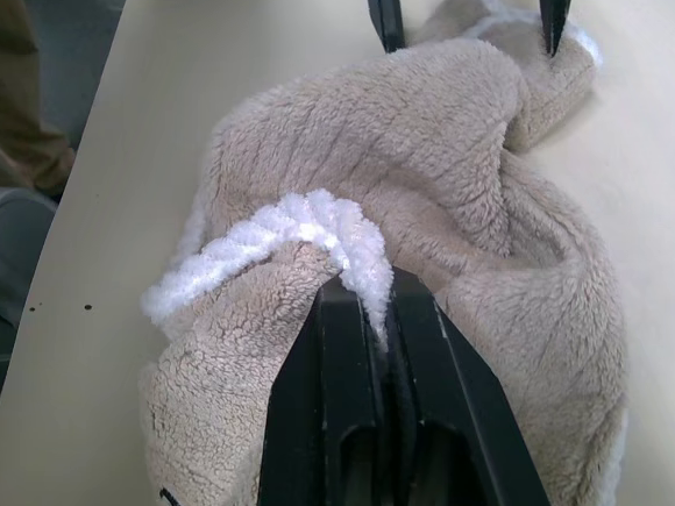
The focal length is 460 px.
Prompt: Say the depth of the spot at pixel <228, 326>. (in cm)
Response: about 10 centimetres

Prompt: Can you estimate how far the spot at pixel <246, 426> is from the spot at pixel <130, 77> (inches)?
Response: about 9 inches

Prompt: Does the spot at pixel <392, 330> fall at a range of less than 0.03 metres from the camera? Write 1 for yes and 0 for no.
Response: 0

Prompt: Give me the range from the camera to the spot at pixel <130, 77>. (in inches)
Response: about 10 inches

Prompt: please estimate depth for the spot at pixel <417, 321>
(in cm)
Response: about 7 centimetres

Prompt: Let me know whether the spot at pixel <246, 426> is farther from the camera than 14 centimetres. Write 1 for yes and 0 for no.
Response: 0

